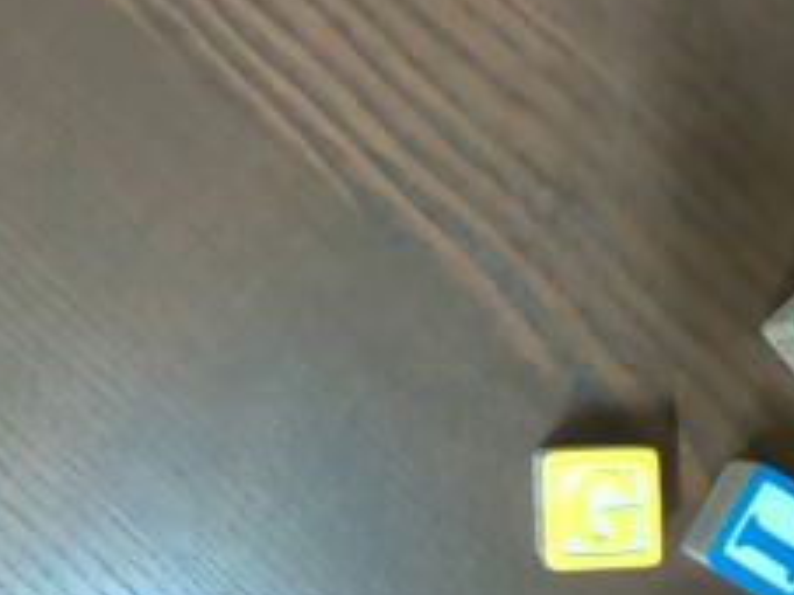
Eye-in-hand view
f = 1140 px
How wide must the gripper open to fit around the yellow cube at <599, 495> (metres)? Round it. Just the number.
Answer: 0.03
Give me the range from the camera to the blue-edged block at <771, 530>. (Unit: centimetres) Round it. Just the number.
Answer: 29
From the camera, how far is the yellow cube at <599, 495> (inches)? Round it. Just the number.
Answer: 11
